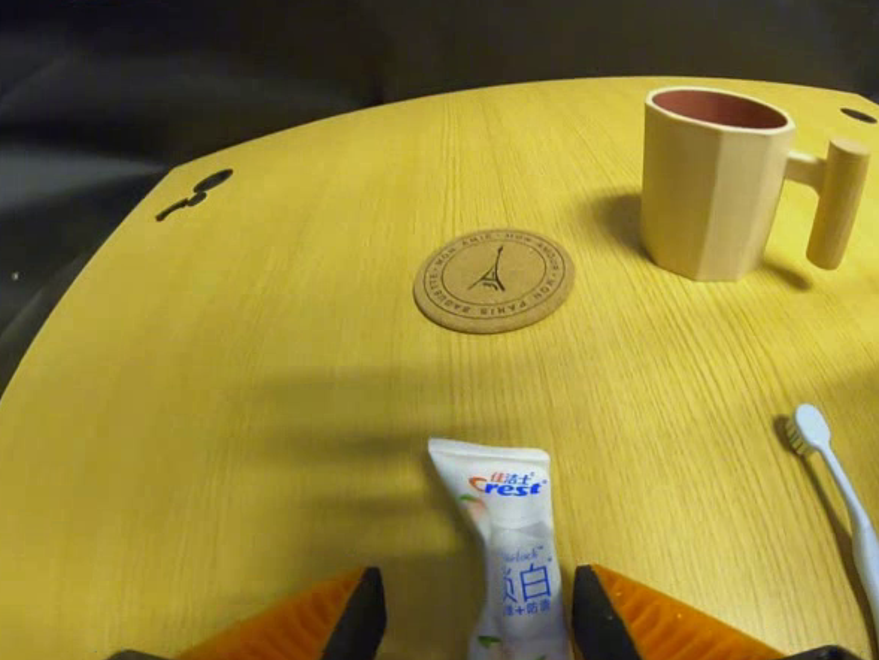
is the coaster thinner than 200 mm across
yep
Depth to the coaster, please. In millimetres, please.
269
